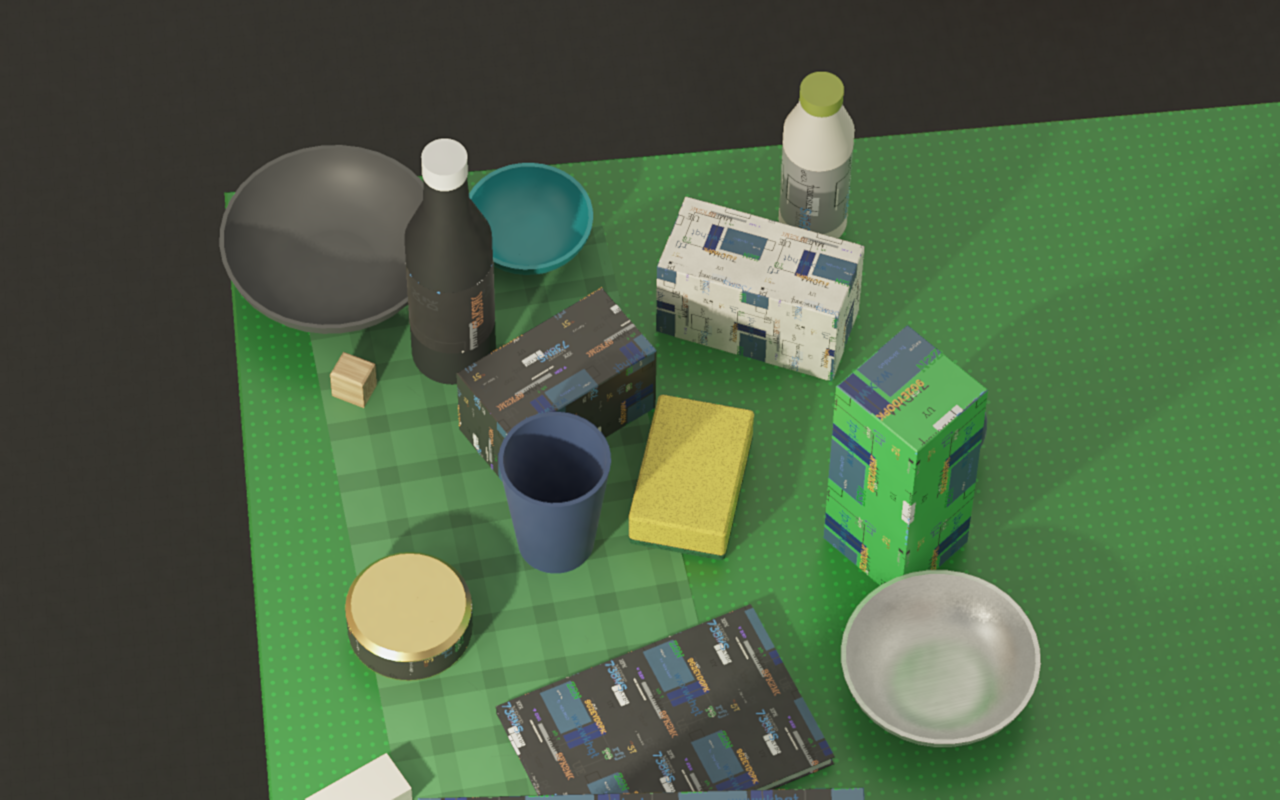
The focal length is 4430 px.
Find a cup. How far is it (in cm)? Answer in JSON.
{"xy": [555, 488], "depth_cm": 303.7}
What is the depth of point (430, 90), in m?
4.11
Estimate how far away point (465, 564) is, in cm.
303.4
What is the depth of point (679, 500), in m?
3.02
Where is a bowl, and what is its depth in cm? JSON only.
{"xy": [940, 658], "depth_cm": 299.3}
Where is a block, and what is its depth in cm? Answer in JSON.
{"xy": [353, 379], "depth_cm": 308.0}
